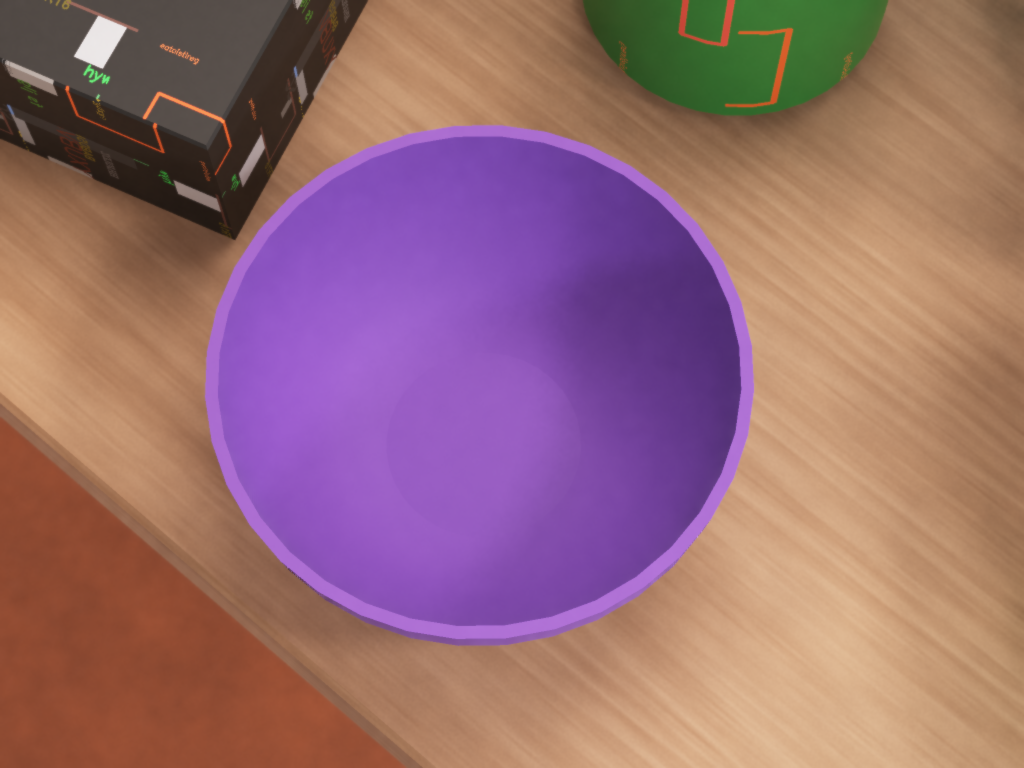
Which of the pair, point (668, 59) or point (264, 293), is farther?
point (668, 59)

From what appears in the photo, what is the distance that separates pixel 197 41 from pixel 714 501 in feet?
0.575

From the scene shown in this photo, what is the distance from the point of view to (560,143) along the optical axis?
1.782ft

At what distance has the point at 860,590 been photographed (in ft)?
1.846

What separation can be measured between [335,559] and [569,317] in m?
0.091

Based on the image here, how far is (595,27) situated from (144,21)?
12.6 cm

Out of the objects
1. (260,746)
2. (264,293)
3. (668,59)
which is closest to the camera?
(264,293)

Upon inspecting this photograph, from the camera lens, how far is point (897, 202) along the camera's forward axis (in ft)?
1.969

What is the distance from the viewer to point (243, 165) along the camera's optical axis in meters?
0.577

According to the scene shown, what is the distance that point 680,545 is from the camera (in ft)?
1.665

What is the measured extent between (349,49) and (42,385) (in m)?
0.127

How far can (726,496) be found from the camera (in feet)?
1.875

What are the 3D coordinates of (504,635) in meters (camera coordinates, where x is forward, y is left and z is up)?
(0.500, 0.002, -0.057)

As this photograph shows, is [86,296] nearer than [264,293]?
No

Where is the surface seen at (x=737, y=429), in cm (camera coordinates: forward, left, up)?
(51.7, -5.3, -1.1)

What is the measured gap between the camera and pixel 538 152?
1.797ft

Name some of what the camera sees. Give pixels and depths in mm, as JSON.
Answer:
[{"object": "bowl", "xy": [479, 384], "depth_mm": 578}]

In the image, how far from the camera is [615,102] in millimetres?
611
